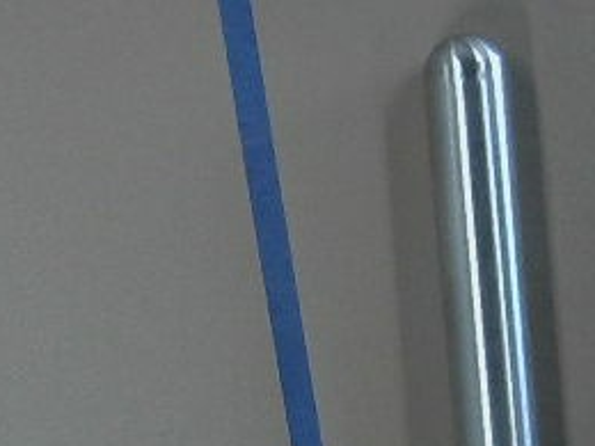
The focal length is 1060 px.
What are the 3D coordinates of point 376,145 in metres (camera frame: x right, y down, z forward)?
(0.024, -0.024, 0.329)

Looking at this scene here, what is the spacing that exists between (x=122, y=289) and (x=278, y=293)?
0.05 metres

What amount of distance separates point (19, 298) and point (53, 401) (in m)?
0.04

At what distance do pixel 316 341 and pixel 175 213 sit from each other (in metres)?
0.06

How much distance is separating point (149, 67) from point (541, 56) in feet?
0.39

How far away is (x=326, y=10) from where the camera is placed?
1.061 feet

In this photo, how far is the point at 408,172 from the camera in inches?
13.02

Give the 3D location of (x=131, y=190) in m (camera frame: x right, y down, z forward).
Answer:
(-0.052, -0.010, 0.328)

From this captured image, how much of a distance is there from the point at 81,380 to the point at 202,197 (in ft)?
0.23

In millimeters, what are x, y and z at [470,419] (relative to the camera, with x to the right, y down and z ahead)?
(52, 59, 324)

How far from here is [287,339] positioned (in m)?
0.34

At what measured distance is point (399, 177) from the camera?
0.33m

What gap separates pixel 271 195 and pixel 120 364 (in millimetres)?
72

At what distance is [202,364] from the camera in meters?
0.34

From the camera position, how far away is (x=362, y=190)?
0.33 meters

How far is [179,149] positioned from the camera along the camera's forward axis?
1.073 feet

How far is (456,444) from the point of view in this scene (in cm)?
33.0

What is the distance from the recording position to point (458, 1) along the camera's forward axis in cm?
32.5
